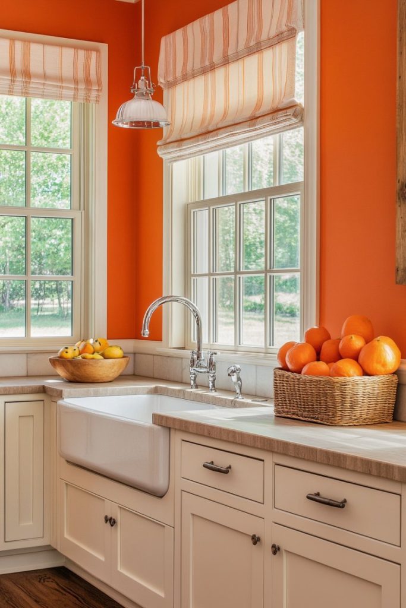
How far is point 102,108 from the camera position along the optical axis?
4.25 m

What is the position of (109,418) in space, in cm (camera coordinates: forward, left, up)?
(290, 35, -43)

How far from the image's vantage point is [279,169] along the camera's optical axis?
3318mm

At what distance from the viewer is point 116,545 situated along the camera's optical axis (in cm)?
298

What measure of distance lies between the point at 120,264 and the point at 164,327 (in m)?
0.54

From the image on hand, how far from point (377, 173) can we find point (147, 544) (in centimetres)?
152

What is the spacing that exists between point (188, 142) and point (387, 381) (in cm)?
174

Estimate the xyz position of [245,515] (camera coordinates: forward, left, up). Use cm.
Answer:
(224, -12, -61)

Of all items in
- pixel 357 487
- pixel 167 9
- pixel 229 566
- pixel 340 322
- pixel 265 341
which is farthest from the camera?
pixel 167 9

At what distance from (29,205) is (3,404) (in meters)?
1.19

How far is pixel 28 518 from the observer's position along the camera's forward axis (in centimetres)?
355

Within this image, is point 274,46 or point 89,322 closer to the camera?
point 274,46

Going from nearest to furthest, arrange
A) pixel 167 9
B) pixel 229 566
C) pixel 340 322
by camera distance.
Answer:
pixel 229 566, pixel 340 322, pixel 167 9

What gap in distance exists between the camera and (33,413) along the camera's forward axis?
357cm

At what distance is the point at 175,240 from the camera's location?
3.99 metres

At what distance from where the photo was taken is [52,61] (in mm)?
4109

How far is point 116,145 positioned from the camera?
431cm

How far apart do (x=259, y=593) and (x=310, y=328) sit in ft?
3.04

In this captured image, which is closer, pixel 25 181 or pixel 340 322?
pixel 340 322

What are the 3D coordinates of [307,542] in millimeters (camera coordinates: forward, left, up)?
(2006, -267, -615)

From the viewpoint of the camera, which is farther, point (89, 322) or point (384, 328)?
point (89, 322)

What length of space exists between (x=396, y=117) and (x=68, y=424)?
1802 mm

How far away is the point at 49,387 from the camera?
3.52m
